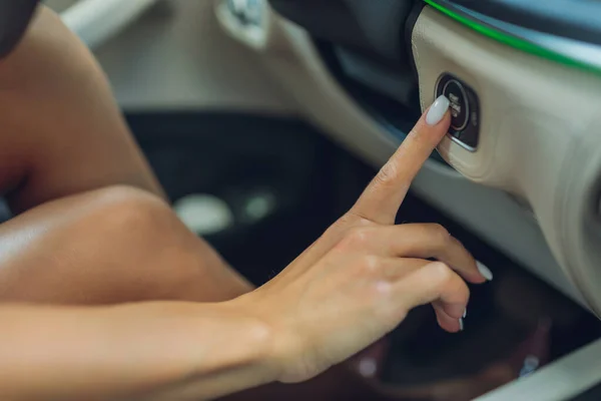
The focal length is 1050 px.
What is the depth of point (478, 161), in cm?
58.5
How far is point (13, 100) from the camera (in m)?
0.675
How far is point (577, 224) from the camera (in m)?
0.542
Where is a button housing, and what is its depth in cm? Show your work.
Position in the image: (461, 110)
Edges: (448, 73), (474, 150)
Size in the image = √((474 - 448)² + (150 - 73)²) = 81 px
True size ≈ 4.5 cm
Depth = focal length × true size / size in the image = 1050 × 4.5 / 81 = 58.3 cm
